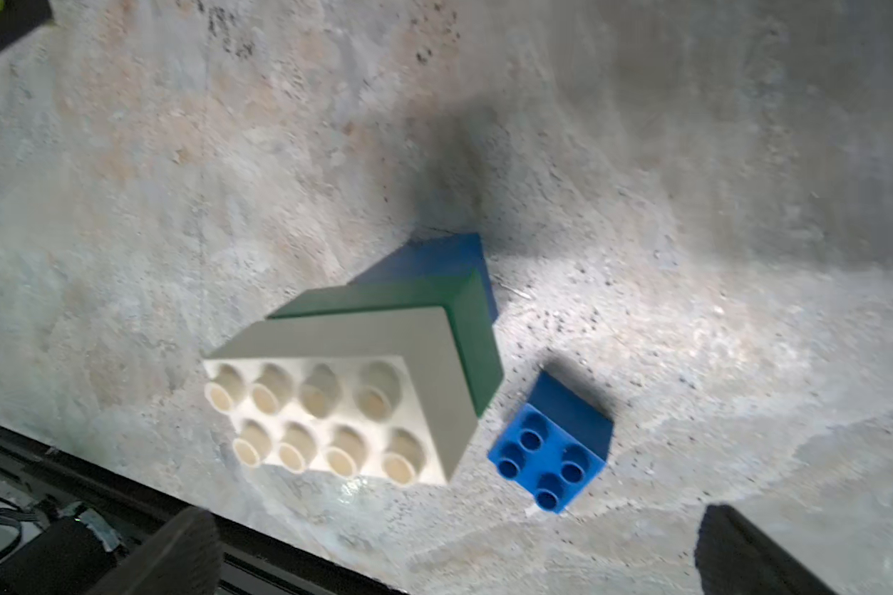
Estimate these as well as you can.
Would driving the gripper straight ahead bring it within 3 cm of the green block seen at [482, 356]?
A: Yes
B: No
A

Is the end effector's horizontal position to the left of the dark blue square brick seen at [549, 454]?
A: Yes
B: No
A

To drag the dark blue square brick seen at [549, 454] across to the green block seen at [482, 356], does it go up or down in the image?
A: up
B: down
A

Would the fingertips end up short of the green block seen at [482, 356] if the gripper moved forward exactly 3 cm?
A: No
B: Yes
B

